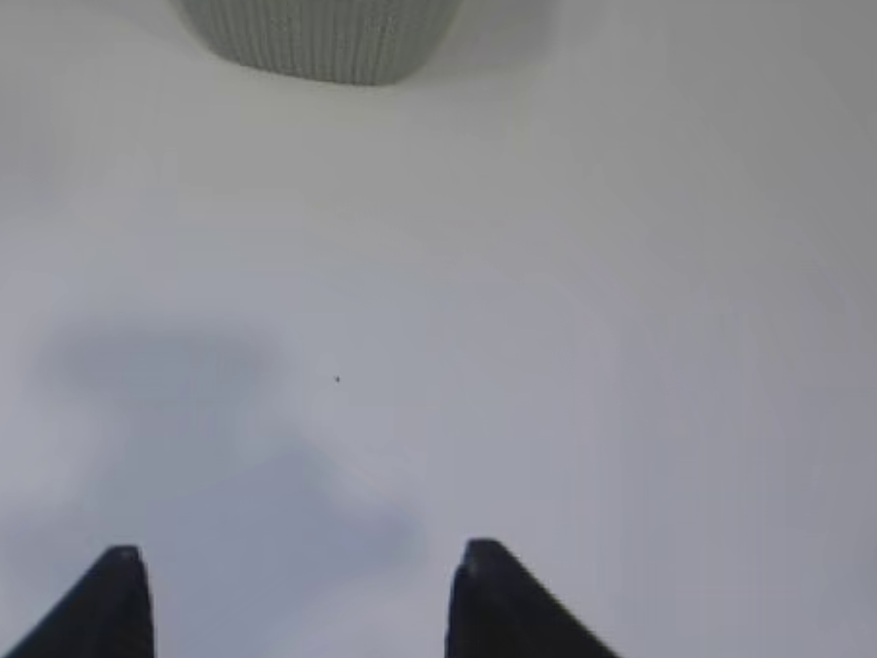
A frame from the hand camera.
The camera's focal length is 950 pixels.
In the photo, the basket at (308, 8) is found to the right of the gripper.
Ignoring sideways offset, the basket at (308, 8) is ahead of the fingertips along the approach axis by 35.3 centimetres.
